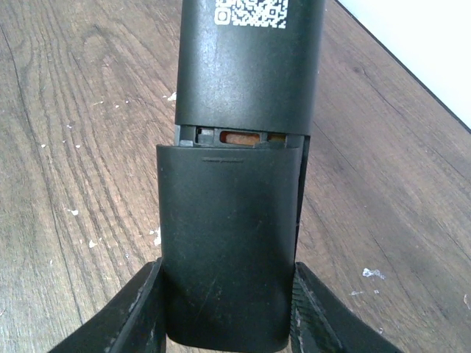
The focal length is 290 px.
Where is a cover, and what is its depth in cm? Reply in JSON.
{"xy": [228, 220], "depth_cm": 7.8}
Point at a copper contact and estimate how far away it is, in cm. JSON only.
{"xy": [238, 137], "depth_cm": 8.0}
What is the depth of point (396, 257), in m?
0.284
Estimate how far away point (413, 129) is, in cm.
38.8
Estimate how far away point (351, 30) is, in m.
0.483
